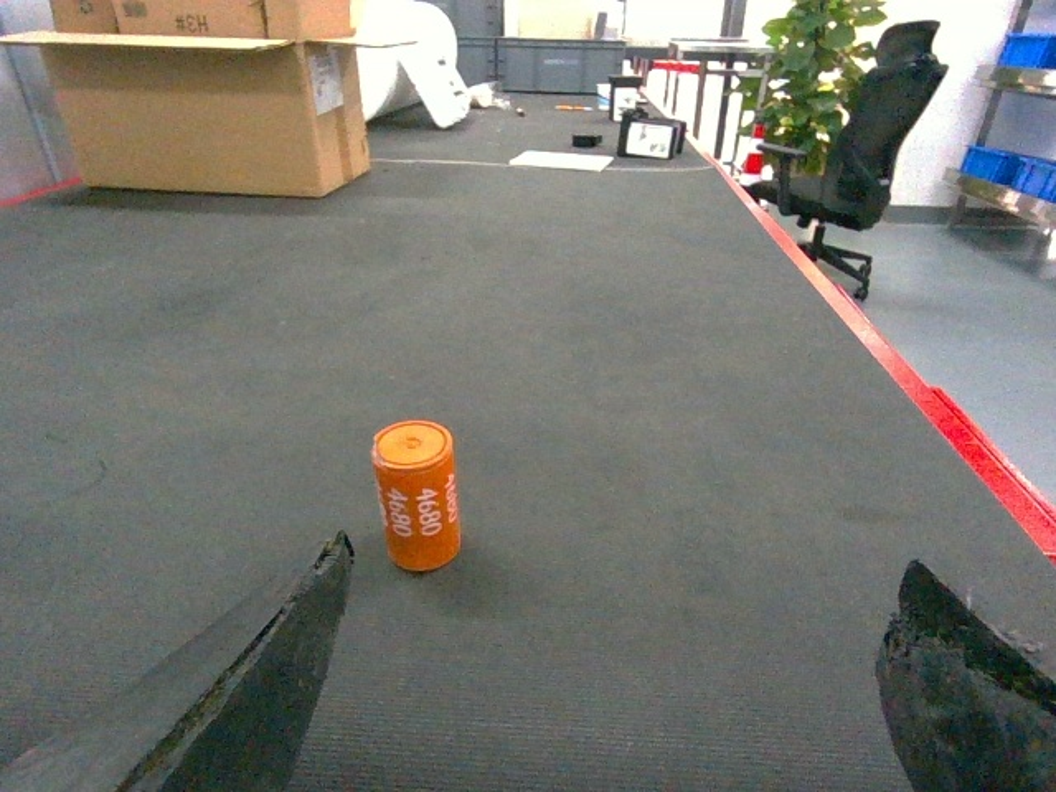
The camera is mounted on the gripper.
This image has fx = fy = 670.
The real-world width of the orange cap is close to 0.044 m.
The estimated length of the orange cap is 0.091 m.
The z-distance from the camera to the orange cap is 0.369 m.
